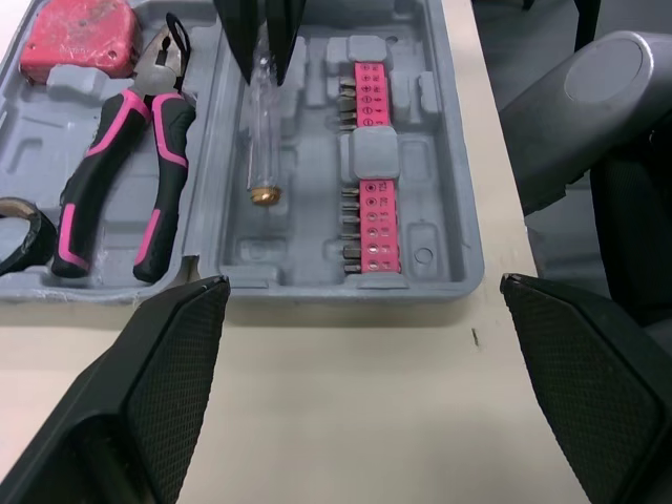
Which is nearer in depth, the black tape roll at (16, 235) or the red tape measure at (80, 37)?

The black tape roll.

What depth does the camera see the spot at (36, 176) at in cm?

21 centimeters.

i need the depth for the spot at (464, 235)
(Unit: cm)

17 centimeters.

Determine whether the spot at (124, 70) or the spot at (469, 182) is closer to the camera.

The spot at (469, 182).

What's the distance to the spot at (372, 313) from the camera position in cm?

18 centimeters.

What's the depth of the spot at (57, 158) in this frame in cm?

21 centimeters.

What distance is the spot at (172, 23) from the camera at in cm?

22 centimeters.

